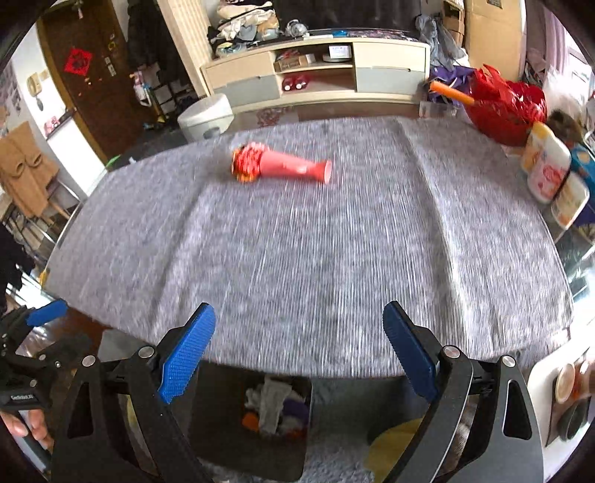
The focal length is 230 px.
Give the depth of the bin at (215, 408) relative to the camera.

17.4 inches

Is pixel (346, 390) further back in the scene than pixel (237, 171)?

yep

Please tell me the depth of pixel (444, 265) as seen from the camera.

7.3 inches

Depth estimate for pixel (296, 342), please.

7.0 inches

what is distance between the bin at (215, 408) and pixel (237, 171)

21.6 inches

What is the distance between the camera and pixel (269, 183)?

11.7 inches

